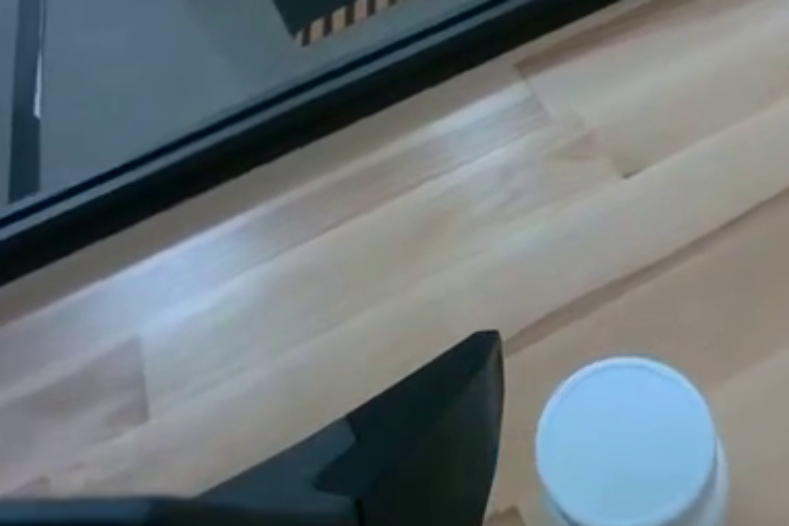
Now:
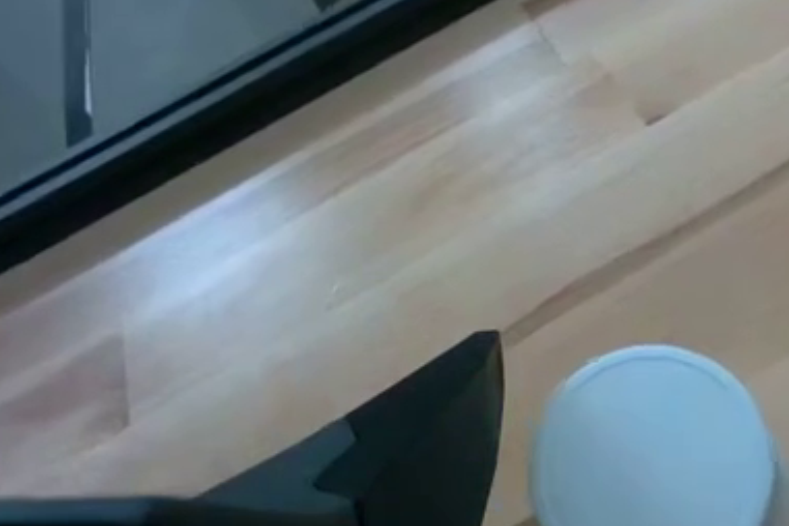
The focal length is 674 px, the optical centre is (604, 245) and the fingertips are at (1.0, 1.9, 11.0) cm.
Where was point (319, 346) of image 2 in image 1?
[327, 356]
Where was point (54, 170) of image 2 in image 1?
[45, 202]
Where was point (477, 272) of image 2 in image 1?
[472, 296]
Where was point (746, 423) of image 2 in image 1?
[703, 427]
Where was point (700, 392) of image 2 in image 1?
[671, 398]
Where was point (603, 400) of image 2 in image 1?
[597, 396]
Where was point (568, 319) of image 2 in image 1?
[553, 339]
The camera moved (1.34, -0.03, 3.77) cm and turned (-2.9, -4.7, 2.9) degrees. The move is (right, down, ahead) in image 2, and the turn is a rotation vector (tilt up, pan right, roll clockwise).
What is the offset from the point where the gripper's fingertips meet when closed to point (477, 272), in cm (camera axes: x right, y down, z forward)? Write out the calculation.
Same point in image 1: (472, 296)
Lens distortion: small
Without the rotation = (472, 296) rotated by (2.9, 4.7, -2.9) degrees = (531, 266)
Disparity in x = 531 − 477 = 54 px
Pixels from centre = 531 − 604 = -73 px
Depth = (focal length × move right − pixels from centre × move ahead) / disparity = (674 × 1.34 − (-73) × 3.77) / 54 = (903.16 − (-275.21)) / 54 = 1178.37 / 54 = 21.8 cm
Right of the camera = (x − centre x) × depth / focal length = (477 − 604) × 21.8 / 674 = -4.1 cm
Down from the camera = (y − centre y) × depth / focal length = (272 − 245) × 21.8 / 674 = 0.9 cm
From the fingertips = (right, down, depth) − fingertips = (-4.1, 0.9, 21.8) − (1.0, 1.9, 11.0) = (-5.1, -1.0, 10.8) cm
Would the fingertips close on that exact spot? no
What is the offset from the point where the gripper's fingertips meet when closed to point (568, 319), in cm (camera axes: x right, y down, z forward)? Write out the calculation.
Same point in image 1: (553, 339)
Lens distortion: small
Without the rotation = (553, 339) rotated by (2.9, 4.7, -2.9) degrees = (612, 305)
Disparity in x = 612 − 568 = 44 px
Pixels from centre = 612 − 604 = 8 px
Depth = (focal length × move right − pixels from centre × move ahead) / disparity = (674 × 1.34 − 8 × 3.77) / 44 = (903.16 − 30.16) / 44 = 873 / 44 = 19.8 cm
Right of the camera = (x − centre x) × depth / focal length = (568 − 604) × 19.8 / 674 = -1.1 cm
Down from the camera = (y − centre y) × depth / focal length = (319 − 245) × 19.8 / 674 = 2.2 cm
From the fingertips = (right, down, depth) − fingertips = (-1.1, 2.2, 19.8) − (1.0, 1.9, 11.0) = (-2.1, 0.3, 8.8) cm
Would the fingertips close on that exact spot? no
